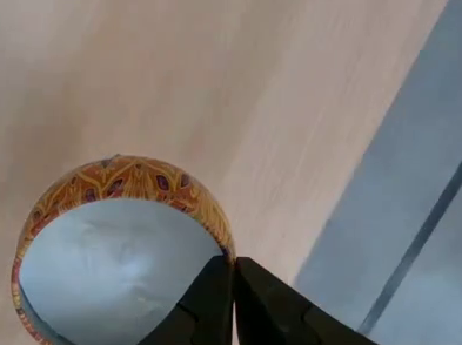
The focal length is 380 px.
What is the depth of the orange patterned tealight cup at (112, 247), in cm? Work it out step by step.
True span ≈ 6.3 cm
Edge pixels: (25, 326), (192, 177)
Span in the image = √((192 − 25)² + (326 − 177)²) = 224 px
Depth = focal length × true span ÷ span in the image = 380 × 6.3 ÷ 224 = 10.7 cm
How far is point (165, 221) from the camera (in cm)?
10.7
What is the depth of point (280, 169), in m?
0.184
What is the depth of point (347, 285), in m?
1.068
